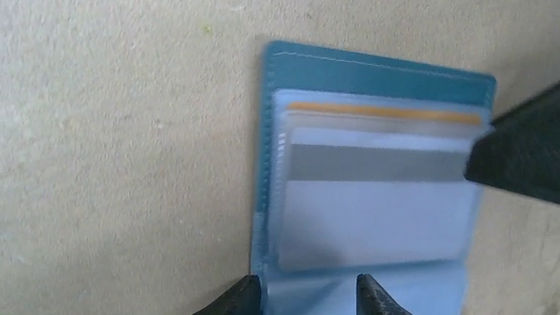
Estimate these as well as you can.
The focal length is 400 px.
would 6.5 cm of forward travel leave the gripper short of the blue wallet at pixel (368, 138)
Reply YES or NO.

NO

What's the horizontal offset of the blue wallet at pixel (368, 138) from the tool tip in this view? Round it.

About 2 cm right.

